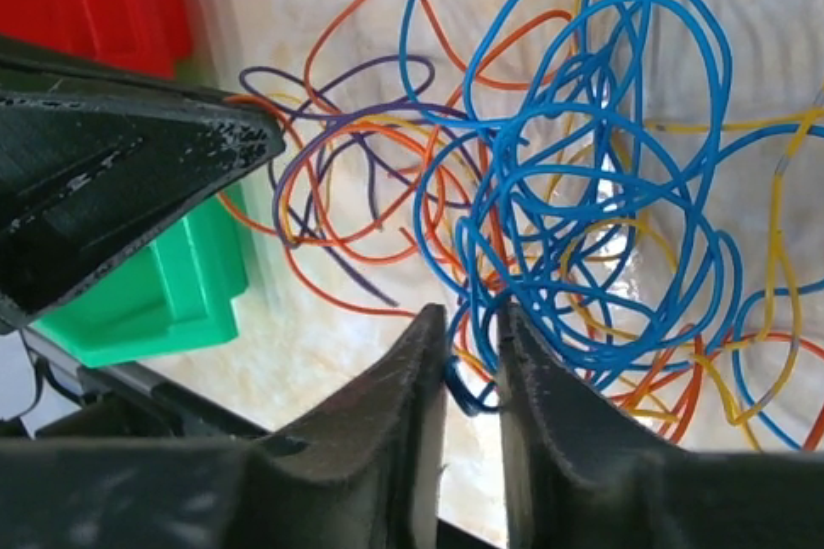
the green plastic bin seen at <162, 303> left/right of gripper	left
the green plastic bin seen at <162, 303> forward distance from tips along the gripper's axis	0.107 m
